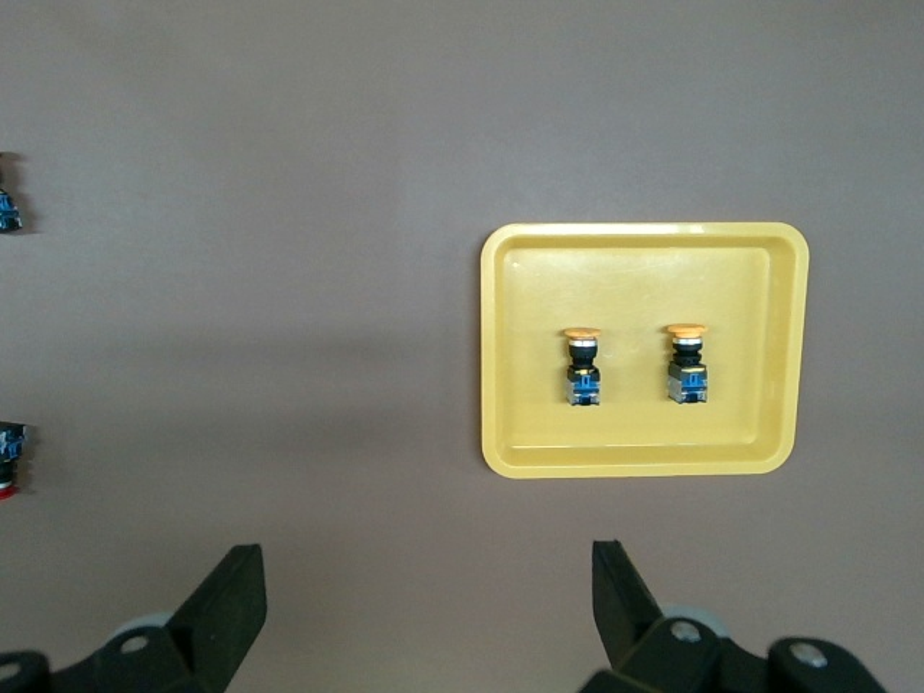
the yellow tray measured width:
13.1 in
